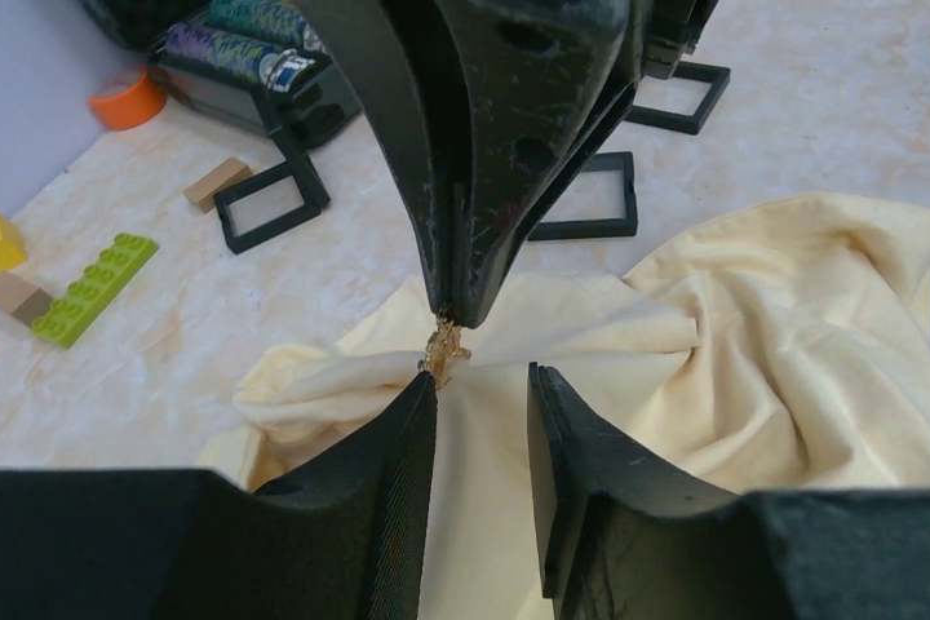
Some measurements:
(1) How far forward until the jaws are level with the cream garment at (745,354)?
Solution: about 7.7 centimeters
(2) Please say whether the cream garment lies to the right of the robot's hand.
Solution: yep
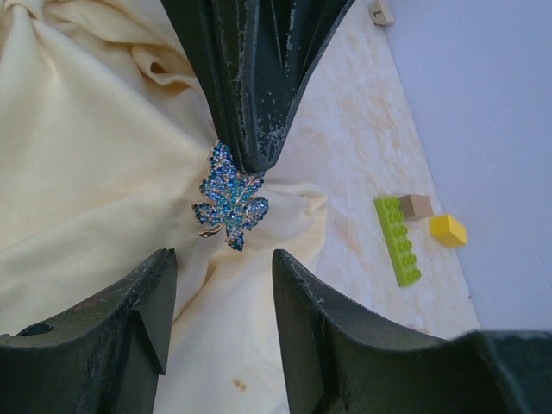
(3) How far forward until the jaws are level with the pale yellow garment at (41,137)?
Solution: about 6.3 centimeters
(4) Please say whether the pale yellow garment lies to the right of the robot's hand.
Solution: nope
